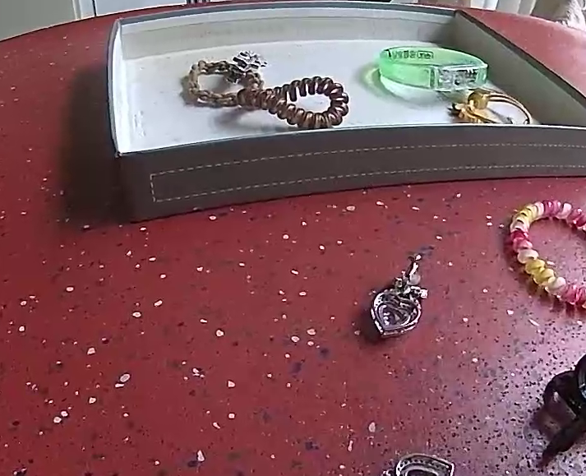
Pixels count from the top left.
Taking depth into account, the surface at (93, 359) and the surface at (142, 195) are 7.6 centimetres apart.
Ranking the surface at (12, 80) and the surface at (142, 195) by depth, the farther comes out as the surface at (12, 80).
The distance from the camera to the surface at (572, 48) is 50.8 centimetres.
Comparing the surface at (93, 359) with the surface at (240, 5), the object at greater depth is the surface at (240, 5).
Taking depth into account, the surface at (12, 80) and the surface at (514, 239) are 38.3 centimetres apart.
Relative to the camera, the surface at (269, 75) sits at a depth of 33.7 centimetres.
